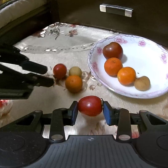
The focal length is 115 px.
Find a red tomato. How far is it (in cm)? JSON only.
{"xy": [90, 105], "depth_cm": 12.7}
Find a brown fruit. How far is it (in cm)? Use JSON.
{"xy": [142, 83], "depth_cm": 17.5}
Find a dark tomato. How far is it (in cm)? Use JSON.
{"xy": [112, 50], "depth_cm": 21.8}
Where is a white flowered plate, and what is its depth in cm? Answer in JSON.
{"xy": [166, 63], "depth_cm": 20.5}
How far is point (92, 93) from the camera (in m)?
0.201
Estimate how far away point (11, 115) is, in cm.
17.0
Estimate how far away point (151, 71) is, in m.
0.212
